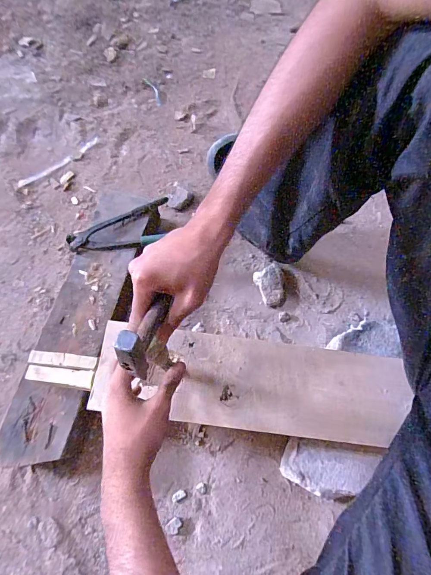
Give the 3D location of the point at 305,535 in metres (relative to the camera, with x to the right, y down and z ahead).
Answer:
(0.151, 0.417, 0.573)

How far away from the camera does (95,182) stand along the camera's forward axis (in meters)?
0.820

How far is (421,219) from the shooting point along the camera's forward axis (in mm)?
358

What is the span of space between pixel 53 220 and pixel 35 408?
0.426 m

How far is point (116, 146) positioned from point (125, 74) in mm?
265

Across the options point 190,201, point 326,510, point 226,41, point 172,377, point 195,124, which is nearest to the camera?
point 172,377

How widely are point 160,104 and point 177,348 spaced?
70.7 cm

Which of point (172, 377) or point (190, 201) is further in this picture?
point (190, 201)

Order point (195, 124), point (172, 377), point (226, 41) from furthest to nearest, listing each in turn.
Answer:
point (226, 41)
point (195, 124)
point (172, 377)

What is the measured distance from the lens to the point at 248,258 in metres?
0.755

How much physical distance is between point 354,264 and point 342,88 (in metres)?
0.495

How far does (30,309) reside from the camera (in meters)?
0.710

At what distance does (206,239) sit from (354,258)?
527 mm

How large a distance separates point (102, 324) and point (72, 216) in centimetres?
31.5

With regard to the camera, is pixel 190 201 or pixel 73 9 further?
pixel 73 9

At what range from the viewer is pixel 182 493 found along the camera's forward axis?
59.8 cm

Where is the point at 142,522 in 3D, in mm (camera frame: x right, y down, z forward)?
(-57, 183, 265)

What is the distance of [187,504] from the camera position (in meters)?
0.592

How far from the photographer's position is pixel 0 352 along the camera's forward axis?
0.677 m

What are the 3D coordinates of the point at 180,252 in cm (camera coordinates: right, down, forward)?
(-3.4, -3.4, 33.2)

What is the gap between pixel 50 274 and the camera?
2.419 ft

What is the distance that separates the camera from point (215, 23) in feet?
3.358

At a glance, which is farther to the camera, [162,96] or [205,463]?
[162,96]
